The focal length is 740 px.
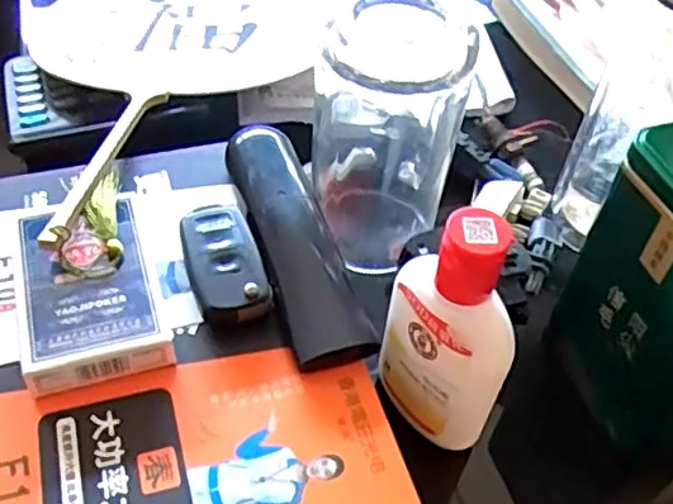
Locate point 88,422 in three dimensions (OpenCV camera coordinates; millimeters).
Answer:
(-100, 69, 291)

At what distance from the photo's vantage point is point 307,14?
1.787 ft

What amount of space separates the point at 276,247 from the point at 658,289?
6.44 inches

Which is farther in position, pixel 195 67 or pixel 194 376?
pixel 195 67

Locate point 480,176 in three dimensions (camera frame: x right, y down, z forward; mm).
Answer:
(89, -47, 460)

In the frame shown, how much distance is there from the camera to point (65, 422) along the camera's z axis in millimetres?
289

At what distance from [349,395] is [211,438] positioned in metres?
0.06

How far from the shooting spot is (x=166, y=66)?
1.508ft

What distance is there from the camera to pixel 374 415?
303 mm

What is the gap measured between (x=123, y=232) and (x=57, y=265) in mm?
32

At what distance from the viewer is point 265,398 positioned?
0.30m

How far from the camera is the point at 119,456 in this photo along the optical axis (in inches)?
11.20

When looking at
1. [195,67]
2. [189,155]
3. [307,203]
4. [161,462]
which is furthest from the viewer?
[195,67]

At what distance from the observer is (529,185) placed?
0.46m

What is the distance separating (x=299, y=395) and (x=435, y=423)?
0.07 m

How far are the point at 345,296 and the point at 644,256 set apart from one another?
124 mm

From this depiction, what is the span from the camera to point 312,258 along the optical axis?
13.18 inches

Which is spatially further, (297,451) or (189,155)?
(189,155)

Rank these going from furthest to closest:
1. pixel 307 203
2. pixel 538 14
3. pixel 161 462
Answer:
pixel 538 14 > pixel 307 203 > pixel 161 462

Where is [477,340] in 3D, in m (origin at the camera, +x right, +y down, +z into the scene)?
(0.054, 0.034, 0.289)

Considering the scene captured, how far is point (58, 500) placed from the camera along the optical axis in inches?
10.61

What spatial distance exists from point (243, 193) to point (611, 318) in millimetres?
182

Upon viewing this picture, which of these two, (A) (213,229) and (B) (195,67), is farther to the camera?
(B) (195,67)
